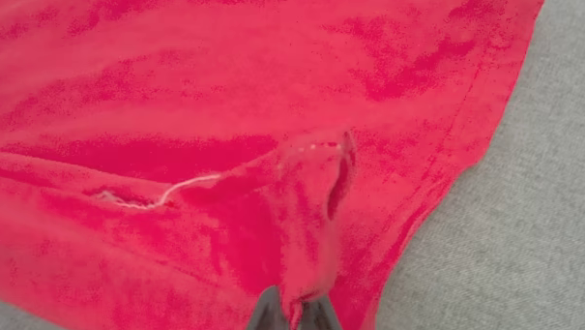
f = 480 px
Going straight from the surface at (410, 148) to the surface at (81, 123) covers 0.146 metres.
In camera coordinates, the surface at (315, 83) has a depth of 0.231 metres.
The distance between the lens and the surface at (410, 148) is 0.208 metres.
The image puts the surface at (186, 106) at a depth of 0.221 metres.
Between the surface at (315, 83) and the surface at (504, 205), the distance is 0.099 metres.
In this image, the depth of the surface at (438, 229) is roughly 0.189 metres.
Along the camera's viewing axis, the surface at (251, 129) is 0.210 metres out.
The segment joining the surface at (251, 129) and the surface at (438, 229) has a length of 0.088 metres.
